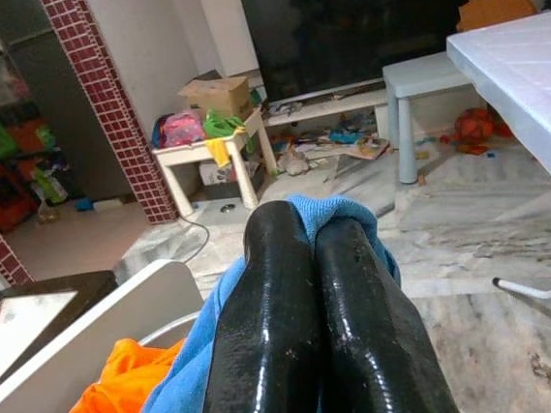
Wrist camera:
What's the camera depth reading for point (533, 249)?
Approximately 1.21 m.
Please tell me the depth of point (220, 155) as seen from the camera.
Approximately 1.81 m.
Which has the larger depth value, point (14, 359) or point (503, 91)?
Point (14, 359).
